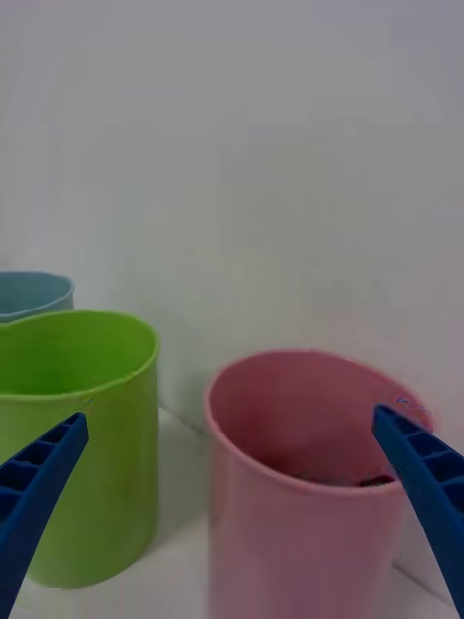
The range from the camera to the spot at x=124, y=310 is 0.59 metres.
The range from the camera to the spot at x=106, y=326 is 0.43 metres.
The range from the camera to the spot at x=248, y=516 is 0.25 metres.
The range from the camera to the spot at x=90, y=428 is 0.30 metres.
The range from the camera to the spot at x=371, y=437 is 0.33 metres.
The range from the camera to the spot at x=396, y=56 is 0.28 metres.
